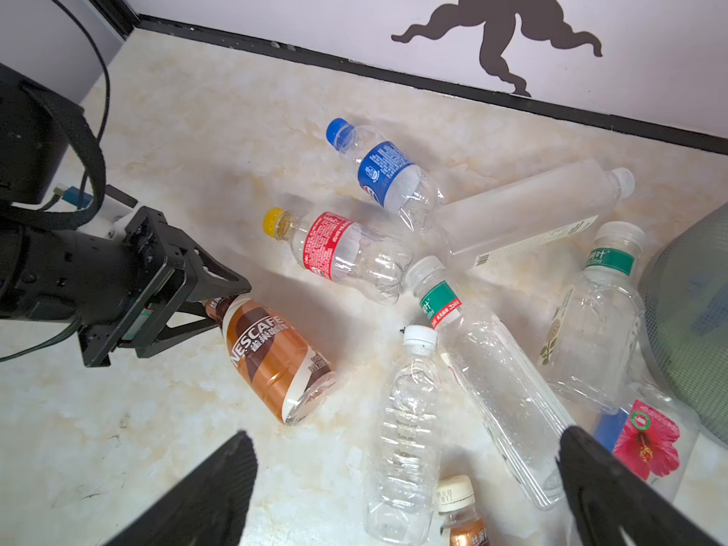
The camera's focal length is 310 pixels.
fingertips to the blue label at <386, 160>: 0.270 m.
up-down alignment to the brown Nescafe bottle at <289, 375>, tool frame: 0.097 m down.
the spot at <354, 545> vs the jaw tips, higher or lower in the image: Lower.
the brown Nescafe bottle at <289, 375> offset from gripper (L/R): 0.090 m left.
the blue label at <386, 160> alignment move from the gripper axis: 0.016 m left; 0.034 m up.
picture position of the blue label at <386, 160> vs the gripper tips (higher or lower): Higher.
